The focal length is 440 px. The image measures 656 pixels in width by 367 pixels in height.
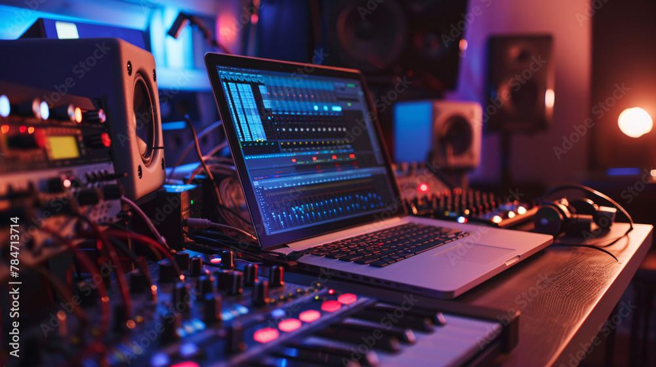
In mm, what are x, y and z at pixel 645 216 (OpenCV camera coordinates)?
(1519, 158, 2117)

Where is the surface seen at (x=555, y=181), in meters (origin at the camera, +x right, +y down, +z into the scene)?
(1.54, -0.01, 3.00)

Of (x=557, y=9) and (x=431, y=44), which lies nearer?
(x=431, y=44)

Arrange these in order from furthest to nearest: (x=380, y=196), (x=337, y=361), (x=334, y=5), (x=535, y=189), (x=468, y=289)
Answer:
(x=535, y=189) > (x=334, y=5) > (x=380, y=196) > (x=468, y=289) > (x=337, y=361)

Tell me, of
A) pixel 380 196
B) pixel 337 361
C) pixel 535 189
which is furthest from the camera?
pixel 535 189

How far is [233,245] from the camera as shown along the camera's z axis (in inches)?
29.8

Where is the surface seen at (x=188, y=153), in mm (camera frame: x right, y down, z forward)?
(-396, -87, 1259)

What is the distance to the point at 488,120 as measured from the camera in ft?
8.21

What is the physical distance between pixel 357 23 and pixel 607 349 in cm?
155

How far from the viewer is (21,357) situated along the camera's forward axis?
0.33 meters

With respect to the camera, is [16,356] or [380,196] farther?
[380,196]

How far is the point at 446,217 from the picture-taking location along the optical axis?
1028 millimetres

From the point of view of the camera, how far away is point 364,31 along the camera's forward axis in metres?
1.95

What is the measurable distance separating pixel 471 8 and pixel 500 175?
114cm

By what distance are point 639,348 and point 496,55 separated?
1599mm

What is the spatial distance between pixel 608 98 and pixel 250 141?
2.78 m

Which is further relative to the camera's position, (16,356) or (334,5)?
(334,5)

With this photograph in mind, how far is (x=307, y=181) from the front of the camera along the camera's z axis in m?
0.86

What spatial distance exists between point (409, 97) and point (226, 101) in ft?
5.82

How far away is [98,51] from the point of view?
68 centimetres

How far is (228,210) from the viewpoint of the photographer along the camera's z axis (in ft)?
2.94

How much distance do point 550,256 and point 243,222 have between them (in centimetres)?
59

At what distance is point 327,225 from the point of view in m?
0.85
